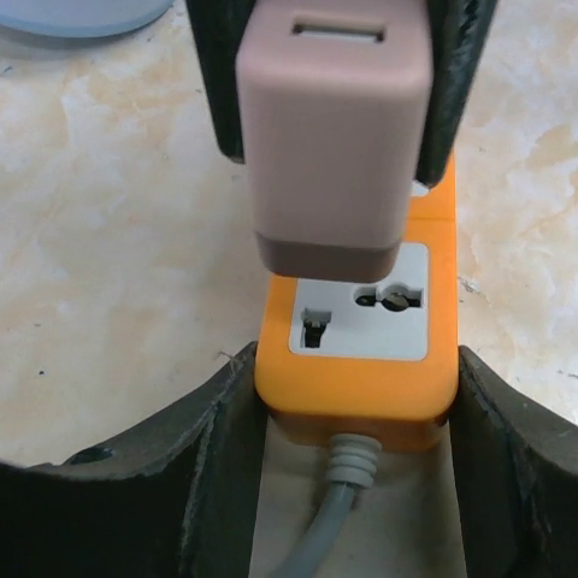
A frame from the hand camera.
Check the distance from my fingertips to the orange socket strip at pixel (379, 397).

approximately 3.2 cm

